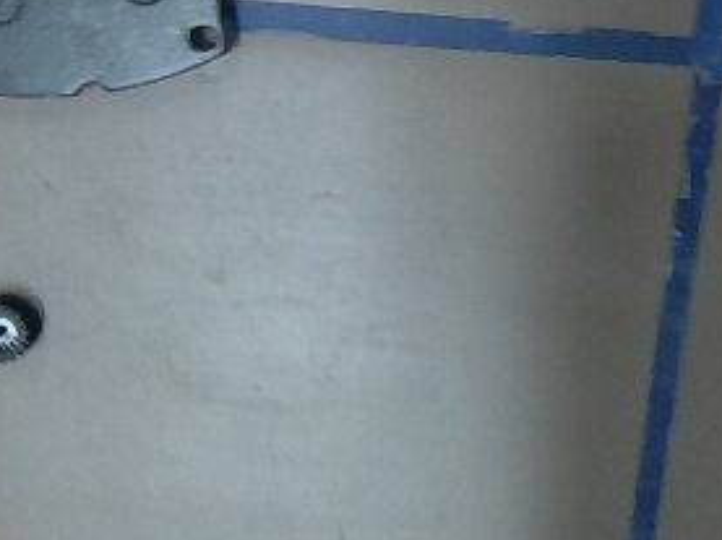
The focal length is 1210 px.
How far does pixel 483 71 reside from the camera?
1.261ft

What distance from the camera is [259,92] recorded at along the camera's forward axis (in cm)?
39.4

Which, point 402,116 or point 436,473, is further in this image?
point 436,473

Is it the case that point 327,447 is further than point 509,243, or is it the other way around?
point 327,447

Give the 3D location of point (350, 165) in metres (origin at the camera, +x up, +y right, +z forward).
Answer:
(0.034, -0.003, 0.397)

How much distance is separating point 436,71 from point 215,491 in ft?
0.545

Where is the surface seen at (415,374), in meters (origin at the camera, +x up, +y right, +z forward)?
(-0.036, 0.019, 0.412)

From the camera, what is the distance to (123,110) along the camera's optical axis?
40.1 cm

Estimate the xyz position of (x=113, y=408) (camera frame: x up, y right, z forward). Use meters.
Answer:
(-0.048, -0.085, 0.428)

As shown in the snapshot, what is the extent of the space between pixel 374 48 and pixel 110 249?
111mm

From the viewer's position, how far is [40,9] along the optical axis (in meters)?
0.386

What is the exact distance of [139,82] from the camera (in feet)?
1.275

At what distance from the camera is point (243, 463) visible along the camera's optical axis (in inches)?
16.84

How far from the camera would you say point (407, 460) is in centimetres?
42.1

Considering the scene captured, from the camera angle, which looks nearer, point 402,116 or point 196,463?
point 402,116

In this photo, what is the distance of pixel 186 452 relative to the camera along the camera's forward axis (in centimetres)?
42.9

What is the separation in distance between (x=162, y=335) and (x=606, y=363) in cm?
15.1

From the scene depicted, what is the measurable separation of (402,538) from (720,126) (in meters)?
0.180

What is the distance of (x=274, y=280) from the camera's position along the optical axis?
40.9cm

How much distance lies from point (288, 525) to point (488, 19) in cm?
18.9

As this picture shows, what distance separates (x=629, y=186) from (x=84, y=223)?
179 mm
